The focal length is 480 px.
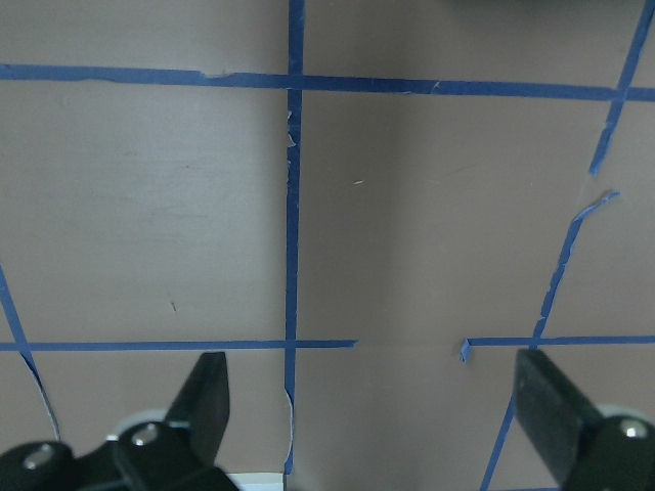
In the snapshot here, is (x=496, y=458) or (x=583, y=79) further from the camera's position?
(x=496, y=458)

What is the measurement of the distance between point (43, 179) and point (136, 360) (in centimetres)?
18.3

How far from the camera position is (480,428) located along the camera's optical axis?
526 millimetres

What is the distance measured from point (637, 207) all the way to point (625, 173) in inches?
1.43

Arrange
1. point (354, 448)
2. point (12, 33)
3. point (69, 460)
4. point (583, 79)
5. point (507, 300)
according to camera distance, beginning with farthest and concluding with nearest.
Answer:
point (354, 448) > point (507, 300) > point (583, 79) > point (12, 33) > point (69, 460)

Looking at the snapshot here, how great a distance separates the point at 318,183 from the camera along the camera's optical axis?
1.207ft

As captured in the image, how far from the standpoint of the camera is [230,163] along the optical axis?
354 millimetres

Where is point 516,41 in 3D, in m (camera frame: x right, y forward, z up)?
(0.124, 0.328, 0.139)

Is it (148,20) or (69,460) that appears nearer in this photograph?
(69,460)

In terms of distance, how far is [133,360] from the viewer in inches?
17.35

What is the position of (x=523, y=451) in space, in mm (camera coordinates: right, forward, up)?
(218, 554, -241)

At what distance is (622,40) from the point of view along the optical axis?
33.2 cm

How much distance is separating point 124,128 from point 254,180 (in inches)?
3.80

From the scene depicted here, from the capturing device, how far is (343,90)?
33.5 cm

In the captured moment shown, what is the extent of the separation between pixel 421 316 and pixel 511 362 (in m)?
0.12

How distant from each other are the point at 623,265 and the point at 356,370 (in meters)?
0.26

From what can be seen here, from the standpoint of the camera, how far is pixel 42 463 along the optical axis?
0.294ft

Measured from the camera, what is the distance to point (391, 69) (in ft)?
1.08

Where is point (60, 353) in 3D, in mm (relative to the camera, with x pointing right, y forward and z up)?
(-248, 431, -99)

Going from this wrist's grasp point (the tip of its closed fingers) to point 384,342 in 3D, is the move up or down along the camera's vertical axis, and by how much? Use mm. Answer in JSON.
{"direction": "down", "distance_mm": 54}

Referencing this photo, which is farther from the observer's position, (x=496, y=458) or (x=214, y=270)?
(x=496, y=458)

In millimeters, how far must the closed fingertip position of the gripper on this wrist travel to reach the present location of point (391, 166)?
231

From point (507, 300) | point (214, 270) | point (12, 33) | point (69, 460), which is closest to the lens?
point (69, 460)

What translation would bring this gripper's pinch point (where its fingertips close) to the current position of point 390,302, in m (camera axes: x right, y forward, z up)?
(0.038, 0.272, -0.014)

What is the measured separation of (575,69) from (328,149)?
185 mm

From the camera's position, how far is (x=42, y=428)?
478 millimetres

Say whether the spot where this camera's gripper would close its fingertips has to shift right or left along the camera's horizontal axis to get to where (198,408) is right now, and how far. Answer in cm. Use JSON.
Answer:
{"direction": "left", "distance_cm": 4.4}
